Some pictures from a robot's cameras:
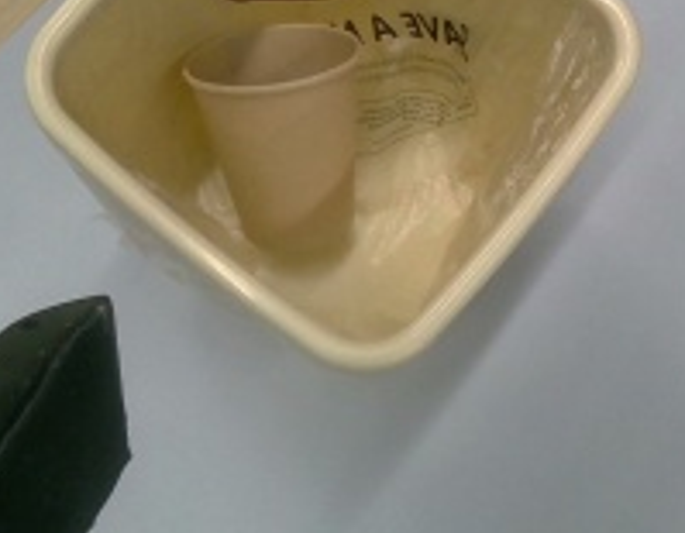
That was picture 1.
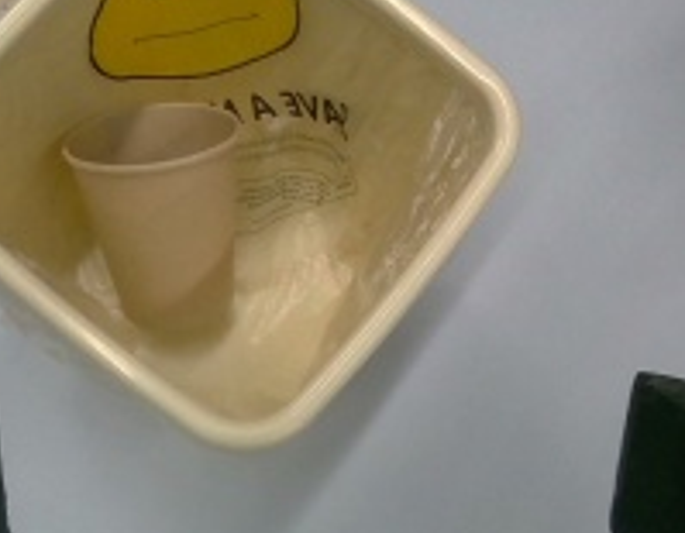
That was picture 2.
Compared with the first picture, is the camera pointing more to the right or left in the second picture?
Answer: right
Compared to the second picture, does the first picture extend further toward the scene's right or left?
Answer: left
